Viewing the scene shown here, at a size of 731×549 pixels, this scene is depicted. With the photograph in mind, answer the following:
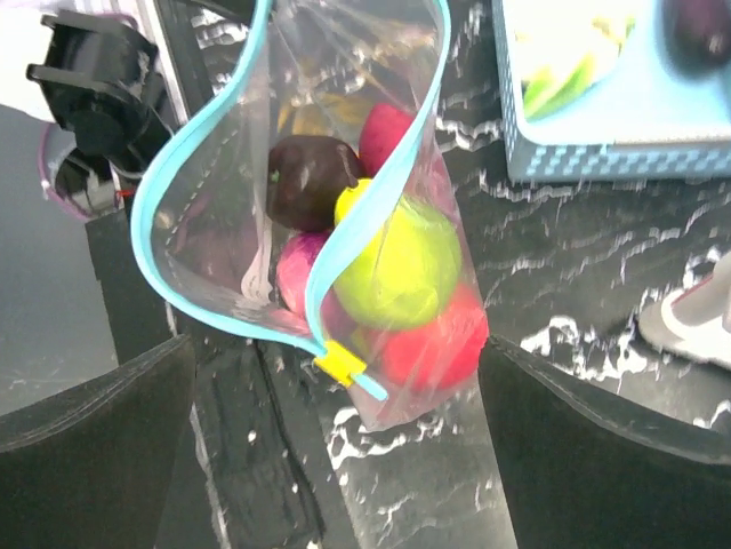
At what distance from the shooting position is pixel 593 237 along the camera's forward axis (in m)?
0.42

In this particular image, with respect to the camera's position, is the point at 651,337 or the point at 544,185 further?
the point at 544,185

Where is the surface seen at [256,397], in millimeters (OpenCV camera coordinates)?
(-90, 100, 399)

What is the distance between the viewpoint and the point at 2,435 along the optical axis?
2.76 inches

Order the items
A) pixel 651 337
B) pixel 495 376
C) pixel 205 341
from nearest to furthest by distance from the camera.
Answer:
pixel 495 376
pixel 651 337
pixel 205 341

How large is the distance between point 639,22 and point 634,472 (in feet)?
1.77

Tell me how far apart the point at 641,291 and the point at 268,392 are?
0.31 metres

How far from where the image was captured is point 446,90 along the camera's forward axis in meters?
0.48

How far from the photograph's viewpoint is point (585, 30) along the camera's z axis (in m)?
0.40

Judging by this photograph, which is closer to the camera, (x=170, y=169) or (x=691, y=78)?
(x=170, y=169)

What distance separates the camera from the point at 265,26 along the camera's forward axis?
8.69 inches

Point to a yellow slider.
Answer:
(339, 361)

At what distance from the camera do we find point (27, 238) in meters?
0.46

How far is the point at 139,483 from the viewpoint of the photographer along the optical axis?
103 millimetres

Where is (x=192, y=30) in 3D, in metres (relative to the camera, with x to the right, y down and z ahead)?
(-0.191, -0.268, 0.536)

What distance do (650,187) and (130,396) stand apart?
45.1cm

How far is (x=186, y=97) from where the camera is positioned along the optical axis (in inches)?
19.95

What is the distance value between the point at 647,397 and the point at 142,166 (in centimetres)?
45.8
